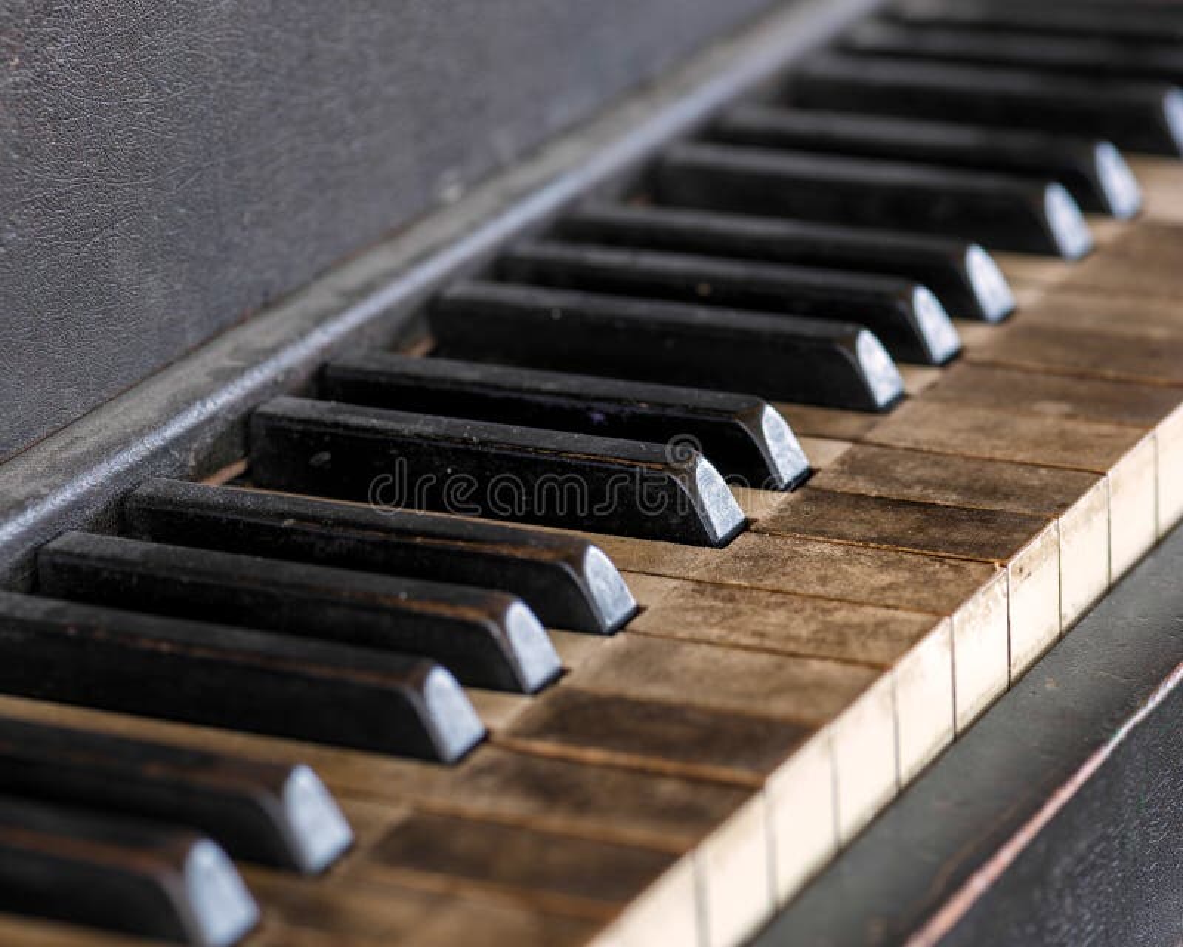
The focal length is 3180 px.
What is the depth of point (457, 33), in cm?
59.5
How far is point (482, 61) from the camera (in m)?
0.605
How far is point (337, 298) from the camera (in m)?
0.559
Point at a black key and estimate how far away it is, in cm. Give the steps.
Location: (308, 604)
Opposite edges: (37, 555), (552, 648)
Apparent span = √((552 − 37)² + (648 − 555)²) = 523 px
True span ≈ 7.6 cm
Depth = focal length × true span / apparent span = 3180 × 7.6 / 523 = 46.2 cm
